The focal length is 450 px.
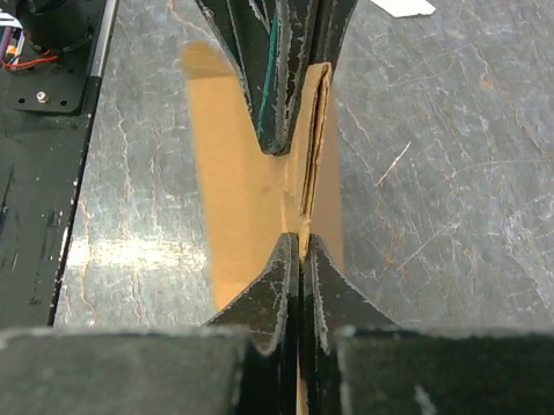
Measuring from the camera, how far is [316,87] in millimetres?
129

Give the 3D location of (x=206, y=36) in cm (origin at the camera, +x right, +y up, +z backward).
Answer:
(-8.0, 19.7, -51.8)

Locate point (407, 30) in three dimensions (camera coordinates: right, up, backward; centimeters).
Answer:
(16.1, 21.8, -54.0)

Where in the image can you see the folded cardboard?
(230, 177)

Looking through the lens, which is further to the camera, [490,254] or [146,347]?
[490,254]

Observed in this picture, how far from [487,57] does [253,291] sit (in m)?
0.547

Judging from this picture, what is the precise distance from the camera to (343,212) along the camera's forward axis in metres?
0.449

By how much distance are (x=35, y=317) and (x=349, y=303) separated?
0.388 metres

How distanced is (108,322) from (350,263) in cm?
22.2

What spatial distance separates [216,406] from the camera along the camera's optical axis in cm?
3.2

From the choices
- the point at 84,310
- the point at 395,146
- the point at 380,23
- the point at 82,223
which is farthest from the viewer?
the point at 380,23

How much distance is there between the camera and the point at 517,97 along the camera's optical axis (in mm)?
514

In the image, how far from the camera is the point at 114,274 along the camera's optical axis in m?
0.418

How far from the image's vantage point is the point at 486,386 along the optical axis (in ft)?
0.102

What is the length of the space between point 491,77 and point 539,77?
0.064m

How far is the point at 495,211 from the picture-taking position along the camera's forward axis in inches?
18.11

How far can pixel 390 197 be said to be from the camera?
45.9 centimetres

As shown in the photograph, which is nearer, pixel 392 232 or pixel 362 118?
pixel 392 232
